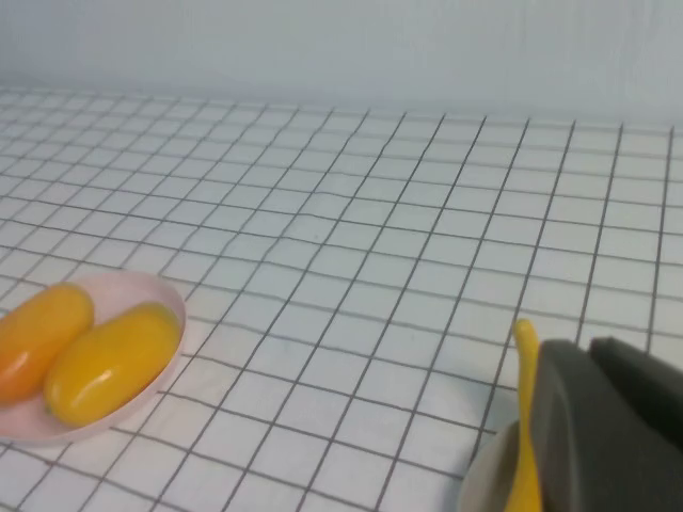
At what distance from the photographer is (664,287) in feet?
1.694

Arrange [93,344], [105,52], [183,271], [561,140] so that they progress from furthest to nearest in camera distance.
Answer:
[105,52], [561,140], [183,271], [93,344]

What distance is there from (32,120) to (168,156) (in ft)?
0.833

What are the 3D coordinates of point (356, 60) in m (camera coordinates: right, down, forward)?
(0.029, -0.239, 0.756)

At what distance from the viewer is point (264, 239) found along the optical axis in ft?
2.006

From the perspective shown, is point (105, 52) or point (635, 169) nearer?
point (635, 169)

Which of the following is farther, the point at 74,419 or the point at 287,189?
the point at 287,189

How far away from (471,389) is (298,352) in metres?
0.133

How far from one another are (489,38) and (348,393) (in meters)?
0.416

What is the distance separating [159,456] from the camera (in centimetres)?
44.5

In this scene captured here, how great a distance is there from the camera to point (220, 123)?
802 mm

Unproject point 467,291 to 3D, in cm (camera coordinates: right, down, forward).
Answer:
(11.4, 2.4, 54.0)

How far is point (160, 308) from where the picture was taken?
1.752 ft

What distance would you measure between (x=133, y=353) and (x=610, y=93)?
52.7cm

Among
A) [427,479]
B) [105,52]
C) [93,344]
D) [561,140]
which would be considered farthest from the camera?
[105,52]

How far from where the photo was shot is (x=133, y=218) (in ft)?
2.189

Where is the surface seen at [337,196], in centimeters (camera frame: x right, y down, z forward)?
(0.6, -6.8, 65.3)

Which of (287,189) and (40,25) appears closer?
(287,189)

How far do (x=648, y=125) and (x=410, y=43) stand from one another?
0.265 m

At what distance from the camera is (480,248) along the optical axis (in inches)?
22.73

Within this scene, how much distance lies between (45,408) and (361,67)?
19.83 inches

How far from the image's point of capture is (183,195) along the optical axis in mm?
687

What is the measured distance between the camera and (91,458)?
17.72 inches
